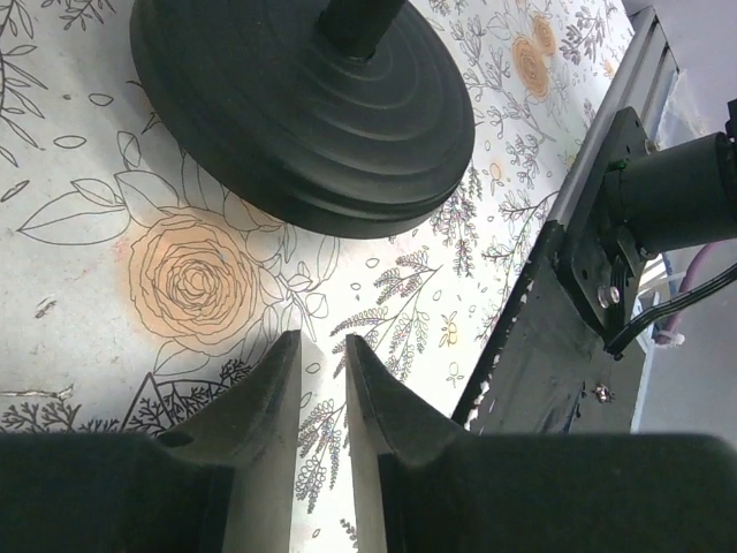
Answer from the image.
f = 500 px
the spot at (x=386, y=57) depth estimate: 15 centimetres.
the spot at (x=661, y=239) minus the spot at (x=144, y=81) depth: 19 centimetres.
the spot at (x=172, y=161) vs the spot at (x=721, y=29) farther: The spot at (x=721, y=29).
farther target (the spot at (x=238, y=264), the spot at (x=485, y=273)): The spot at (x=485, y=273).
